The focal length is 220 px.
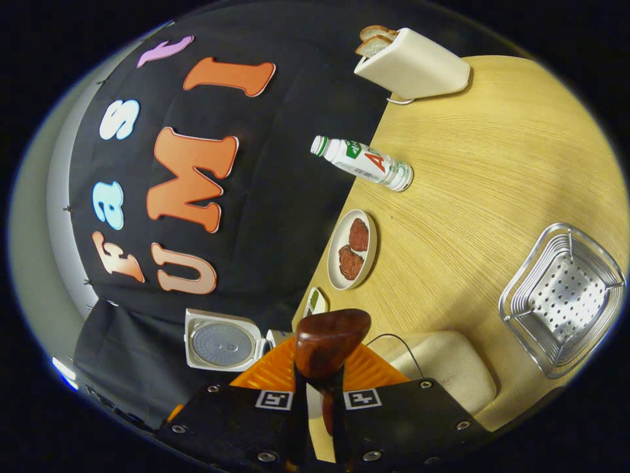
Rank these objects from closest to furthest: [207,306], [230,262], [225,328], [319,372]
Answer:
[319,372] < [225,328] < [230,262] < [207,306]

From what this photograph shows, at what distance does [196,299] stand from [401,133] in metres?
1.080

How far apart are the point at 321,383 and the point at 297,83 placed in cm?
71.0

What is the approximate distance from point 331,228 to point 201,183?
1.597 ft

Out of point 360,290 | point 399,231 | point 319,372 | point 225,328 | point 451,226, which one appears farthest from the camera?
point 225,328

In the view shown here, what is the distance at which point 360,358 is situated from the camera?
100mm

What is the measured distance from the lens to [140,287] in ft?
2.480

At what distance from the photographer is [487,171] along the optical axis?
0.192 m

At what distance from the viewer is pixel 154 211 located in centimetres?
60.3

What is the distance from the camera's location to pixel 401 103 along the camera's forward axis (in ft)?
1.326

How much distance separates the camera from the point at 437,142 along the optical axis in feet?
0.965

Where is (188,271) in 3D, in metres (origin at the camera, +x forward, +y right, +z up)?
(0.776, -0.543, -0.168)

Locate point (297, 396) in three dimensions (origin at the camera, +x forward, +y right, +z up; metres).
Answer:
(0.067, -0.008, -0.079)

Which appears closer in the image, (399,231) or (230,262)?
(399,231)

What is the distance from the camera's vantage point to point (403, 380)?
7.4 cm

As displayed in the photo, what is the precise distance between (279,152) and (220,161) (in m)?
0.186

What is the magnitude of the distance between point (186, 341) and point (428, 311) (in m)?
0.613

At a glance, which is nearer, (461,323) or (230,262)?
(461,323)

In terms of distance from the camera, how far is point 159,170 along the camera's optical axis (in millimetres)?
534

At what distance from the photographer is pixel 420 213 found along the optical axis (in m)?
0.322

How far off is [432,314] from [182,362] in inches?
54.00

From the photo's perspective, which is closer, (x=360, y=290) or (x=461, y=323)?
(x=461, y=323)

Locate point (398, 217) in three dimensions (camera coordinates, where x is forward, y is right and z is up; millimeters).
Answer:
(382, 159, 43)
